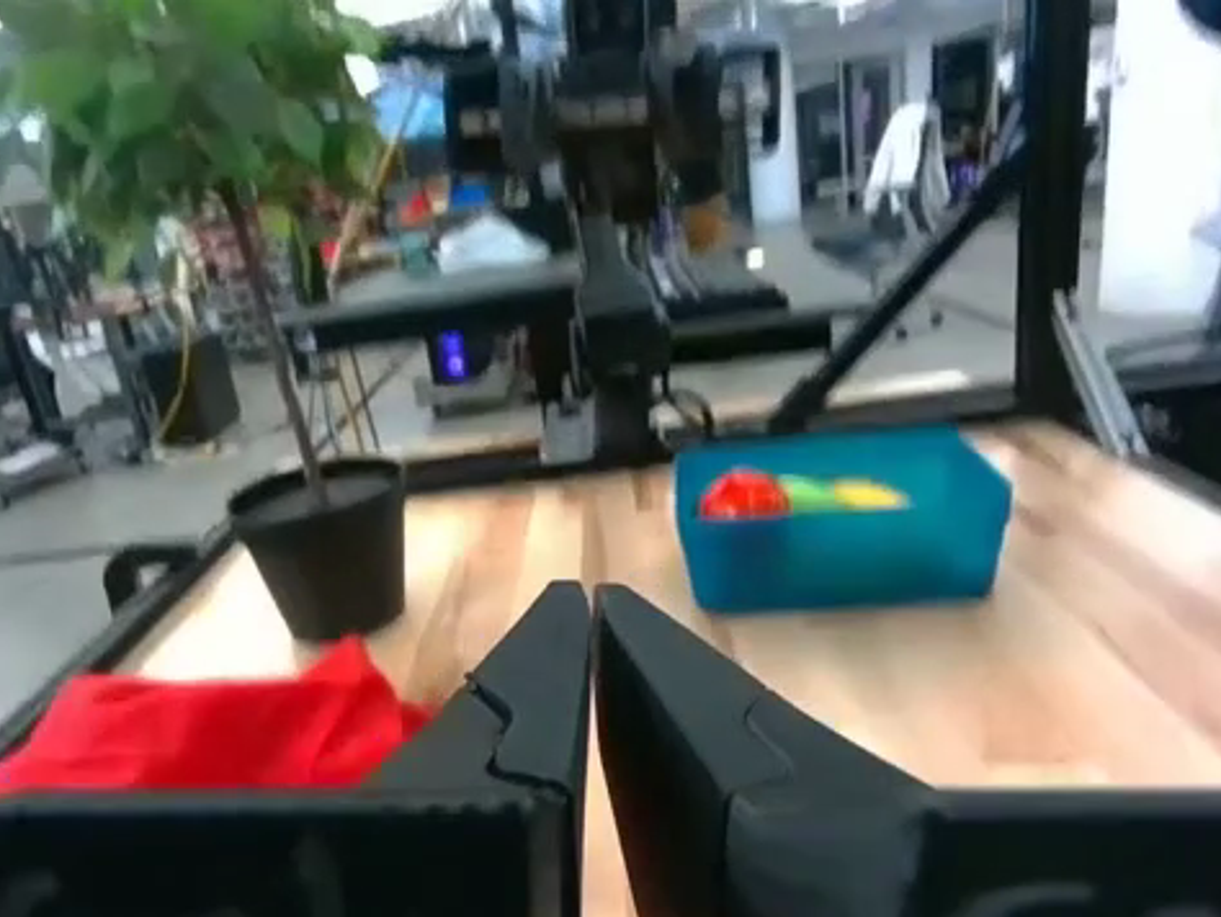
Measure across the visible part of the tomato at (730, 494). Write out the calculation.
Physical size: about 5.2 cm
Opposite edges: (701, 494), (784, 494)
Apparent size = 784 - 701 = 83 px
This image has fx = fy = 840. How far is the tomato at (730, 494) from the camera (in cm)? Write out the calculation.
Depth = focal length * physical size / apparent size = 840 * 5.2 / 83 = 52.6 cm
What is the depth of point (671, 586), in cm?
58.6
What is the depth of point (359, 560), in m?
0.563
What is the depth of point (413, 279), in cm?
137.5
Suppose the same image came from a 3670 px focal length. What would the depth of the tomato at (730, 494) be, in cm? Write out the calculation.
Depth = focal length * physical size / apparent size = 3670 * 5.2 / 83 = 229.9 cm
